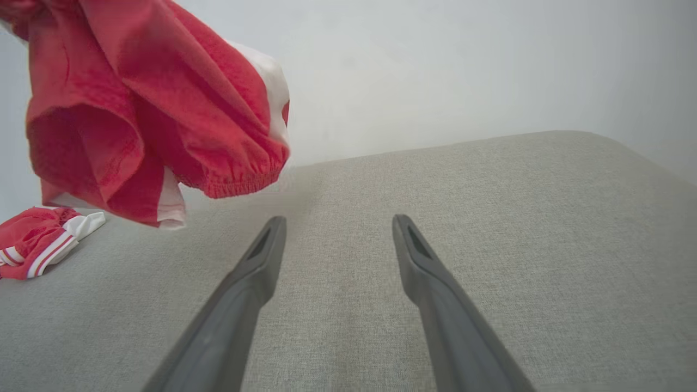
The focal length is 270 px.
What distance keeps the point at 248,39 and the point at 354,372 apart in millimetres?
598

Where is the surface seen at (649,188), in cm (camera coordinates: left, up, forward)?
(-31.9, 3.0, 26.9)

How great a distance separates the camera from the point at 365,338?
0.198m

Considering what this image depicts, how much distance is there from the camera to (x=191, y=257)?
0.305 m

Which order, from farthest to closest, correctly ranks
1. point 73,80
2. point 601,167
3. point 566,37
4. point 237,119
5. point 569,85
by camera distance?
point 569,85, point 566,37, point 601,167, point 237,119, point 73,80

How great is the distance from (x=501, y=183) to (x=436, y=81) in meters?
0.311

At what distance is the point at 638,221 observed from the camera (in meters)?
0.234

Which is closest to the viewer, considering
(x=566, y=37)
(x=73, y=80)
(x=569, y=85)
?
(x=73, y=80)

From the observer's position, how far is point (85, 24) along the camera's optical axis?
148 millimetres

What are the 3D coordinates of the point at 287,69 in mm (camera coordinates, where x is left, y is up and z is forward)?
(127, 299, 536)

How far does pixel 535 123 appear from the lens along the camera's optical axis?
547mm

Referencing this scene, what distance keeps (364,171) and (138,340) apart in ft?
1.081

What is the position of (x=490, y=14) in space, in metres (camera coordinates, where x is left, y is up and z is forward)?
(-0.246, 0.355, 0.454)

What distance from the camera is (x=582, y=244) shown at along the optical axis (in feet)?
0.738

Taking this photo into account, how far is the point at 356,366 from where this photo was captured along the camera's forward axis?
0.186m

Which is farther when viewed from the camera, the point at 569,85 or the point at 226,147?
the point at 569,85

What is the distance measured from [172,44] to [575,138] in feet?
1.655

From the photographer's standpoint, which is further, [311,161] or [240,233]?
[311,161]

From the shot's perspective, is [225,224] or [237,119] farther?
[225,224]

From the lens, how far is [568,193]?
0.917ft

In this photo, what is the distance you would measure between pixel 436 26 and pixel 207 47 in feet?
1.460

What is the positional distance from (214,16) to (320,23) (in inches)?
8.12

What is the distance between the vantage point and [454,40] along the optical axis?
482 mm
